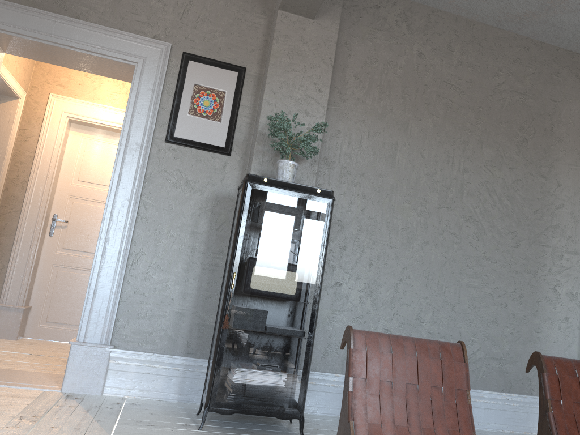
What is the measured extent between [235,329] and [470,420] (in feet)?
4.66

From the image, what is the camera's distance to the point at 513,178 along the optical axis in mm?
4193

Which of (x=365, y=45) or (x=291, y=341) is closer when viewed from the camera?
(x=291, y=341)

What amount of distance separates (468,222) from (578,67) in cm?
185

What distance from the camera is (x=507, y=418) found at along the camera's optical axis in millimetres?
3910

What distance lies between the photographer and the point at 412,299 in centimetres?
383

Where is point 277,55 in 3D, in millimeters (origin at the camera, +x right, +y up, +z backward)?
(-244, 1144, -3550)

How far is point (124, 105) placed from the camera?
5.18 meters

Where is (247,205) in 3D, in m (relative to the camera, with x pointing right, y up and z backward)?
(-0.38, 0.07, -2.95)

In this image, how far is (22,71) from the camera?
15.5ft

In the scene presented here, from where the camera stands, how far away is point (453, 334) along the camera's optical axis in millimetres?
3887

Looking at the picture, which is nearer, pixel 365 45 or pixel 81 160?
pixel 365 45

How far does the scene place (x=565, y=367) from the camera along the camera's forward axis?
212cm

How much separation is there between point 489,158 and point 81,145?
3.99 metres

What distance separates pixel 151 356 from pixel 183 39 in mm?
2201

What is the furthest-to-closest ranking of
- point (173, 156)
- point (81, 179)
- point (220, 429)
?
1. point (81, 179)
2. point (173, 156)
3. point (220, 429)

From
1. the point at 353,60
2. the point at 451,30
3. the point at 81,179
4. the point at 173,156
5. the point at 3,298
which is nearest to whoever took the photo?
the point at 173,156

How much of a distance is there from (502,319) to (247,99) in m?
2.62

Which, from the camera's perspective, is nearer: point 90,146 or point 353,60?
point 353,60

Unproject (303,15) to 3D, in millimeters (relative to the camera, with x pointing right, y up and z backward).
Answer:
(-60, 1456, -3608)

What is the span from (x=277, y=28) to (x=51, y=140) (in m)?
2.76

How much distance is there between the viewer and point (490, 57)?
168 inches

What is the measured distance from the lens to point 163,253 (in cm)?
339
